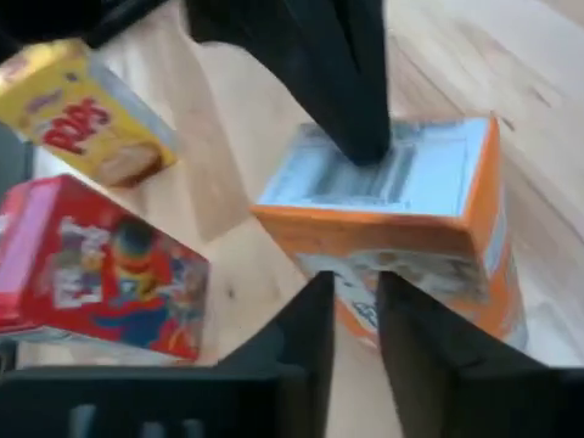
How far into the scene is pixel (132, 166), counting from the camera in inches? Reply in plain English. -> Roughly 14.2 inches.
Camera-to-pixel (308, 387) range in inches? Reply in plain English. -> Depth: 2.0 inches.
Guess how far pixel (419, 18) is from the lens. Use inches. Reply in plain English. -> It's 13.0 inches away.
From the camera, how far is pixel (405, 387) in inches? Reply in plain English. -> I'd estimate 3.1 inches.
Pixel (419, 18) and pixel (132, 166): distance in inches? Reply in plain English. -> My estimate is 11.1 inches.
